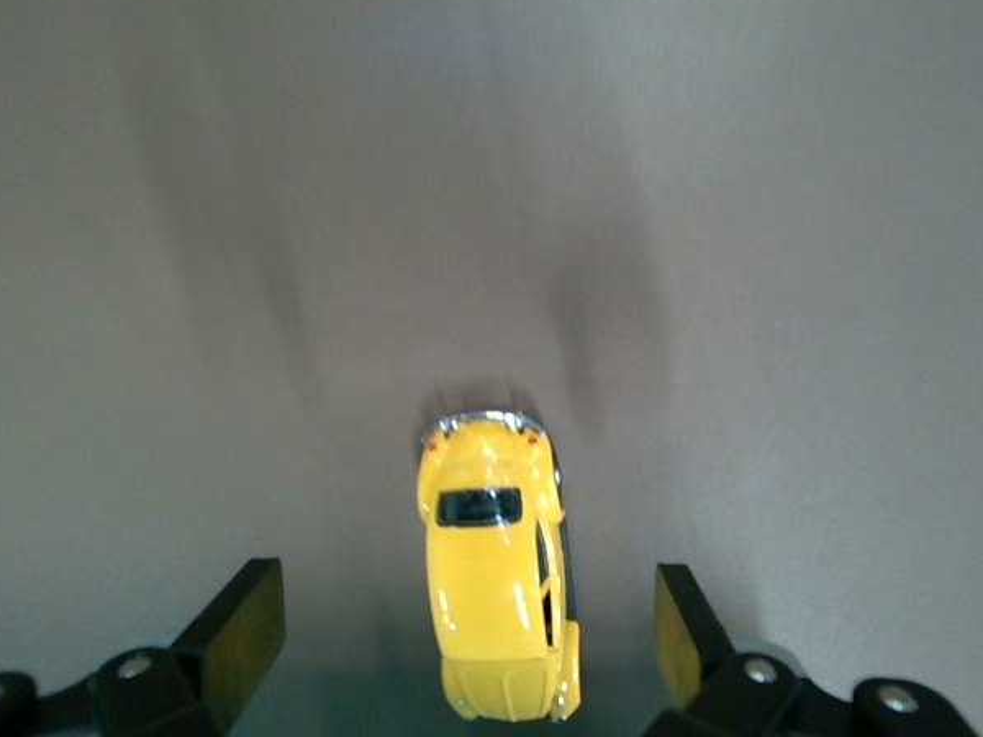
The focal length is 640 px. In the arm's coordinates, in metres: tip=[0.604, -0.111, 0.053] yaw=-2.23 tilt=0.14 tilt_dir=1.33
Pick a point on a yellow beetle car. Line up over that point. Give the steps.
Yellow beetle car: pixel (492, 583)
Where the gripper would land: (487, 541)
Offset right in the picture ≈ 0.001 m
Offset up in the picture ≈ -0.013 m
Picture right, in the arm's axes = (cos(yaw), sin(yaw)) = (cos(-2.23), sin(-2.23)) = (-0.612, -0.790)
Picture up, in the arm's axes = (-sin(yaw), cos(yaw)) = (0.790, -0.612)
Move = offset right · picture right + offset up · picture up = 0.001 · (-0.612, -0.790) + (-0.013) · (0.790, -0.612) = (-0.011, 0.007) m
Goal = tip + move = (0.604, -0.111) + (-0.011, 0.007) = (0.593, -0.104) m
Length of the move = √((-0.011)² + 0.007²) = 0.013 m
Lined up before moving (within 0.02 m)? 0.013 < 0.02, so yes
